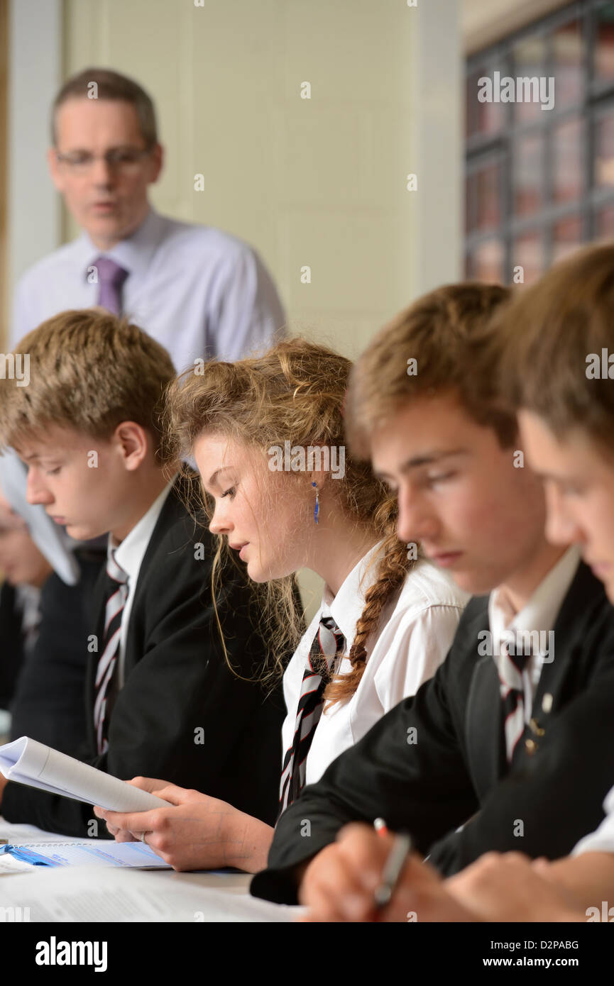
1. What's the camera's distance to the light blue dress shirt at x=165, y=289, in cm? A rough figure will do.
Depth: 285 centimetres.
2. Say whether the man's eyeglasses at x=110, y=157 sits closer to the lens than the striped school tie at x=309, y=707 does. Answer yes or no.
no
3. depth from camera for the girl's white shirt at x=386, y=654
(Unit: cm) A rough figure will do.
About 178 centimetres.
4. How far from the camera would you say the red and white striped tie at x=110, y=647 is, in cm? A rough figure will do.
Its depth is about 213 centimetres.
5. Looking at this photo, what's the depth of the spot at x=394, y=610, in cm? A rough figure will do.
Approximately 180 centimetres.
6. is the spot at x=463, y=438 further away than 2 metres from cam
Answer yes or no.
no
